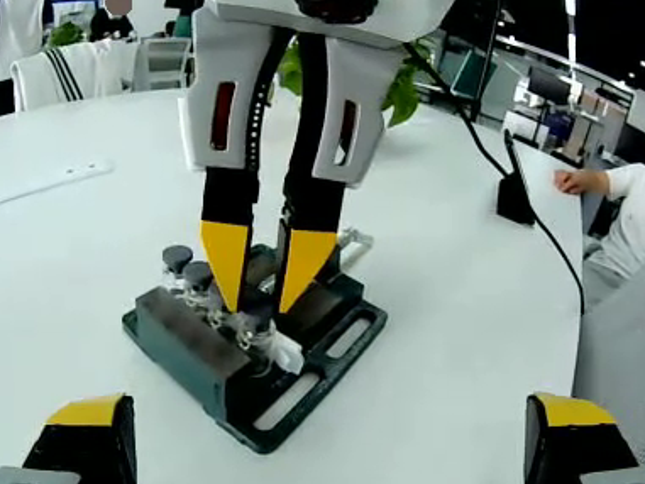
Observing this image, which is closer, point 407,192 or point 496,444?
point 496,444

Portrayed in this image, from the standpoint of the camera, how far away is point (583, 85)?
4.176 metres

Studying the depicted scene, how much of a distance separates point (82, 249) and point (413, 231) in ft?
1.200

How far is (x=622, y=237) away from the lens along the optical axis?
0.964 m

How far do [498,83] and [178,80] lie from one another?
15.185ft

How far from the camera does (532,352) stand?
266 millimetres

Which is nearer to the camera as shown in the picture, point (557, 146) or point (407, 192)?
point (407, 192)

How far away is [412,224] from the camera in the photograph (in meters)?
0.446

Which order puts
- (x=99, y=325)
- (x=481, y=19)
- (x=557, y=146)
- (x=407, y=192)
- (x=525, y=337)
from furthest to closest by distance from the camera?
(x=557, y=146), (x=481, y=19), (x=407, y=192), (x=525, y=337), (x=99, y=325)

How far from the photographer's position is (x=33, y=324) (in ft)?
0.629

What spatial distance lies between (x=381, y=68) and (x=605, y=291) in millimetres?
1119

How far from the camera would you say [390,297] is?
12.01 inches

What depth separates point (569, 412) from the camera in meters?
0.079

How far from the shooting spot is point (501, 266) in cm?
39.6

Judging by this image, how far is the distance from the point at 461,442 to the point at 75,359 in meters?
0.249

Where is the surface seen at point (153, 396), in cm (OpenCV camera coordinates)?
(-9.8, 8.9, 17.8)

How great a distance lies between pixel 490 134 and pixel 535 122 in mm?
3873

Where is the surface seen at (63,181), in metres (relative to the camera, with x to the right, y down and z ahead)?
(-0.338, -0.081, 0.376)

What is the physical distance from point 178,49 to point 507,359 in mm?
2955

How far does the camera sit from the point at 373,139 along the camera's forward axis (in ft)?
0.476

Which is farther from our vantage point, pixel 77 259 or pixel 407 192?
pixel 407 192

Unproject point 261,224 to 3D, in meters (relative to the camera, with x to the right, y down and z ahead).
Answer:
(-0.064, -0.019, 0.374)

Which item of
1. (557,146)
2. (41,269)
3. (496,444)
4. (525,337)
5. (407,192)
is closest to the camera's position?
(496,444)
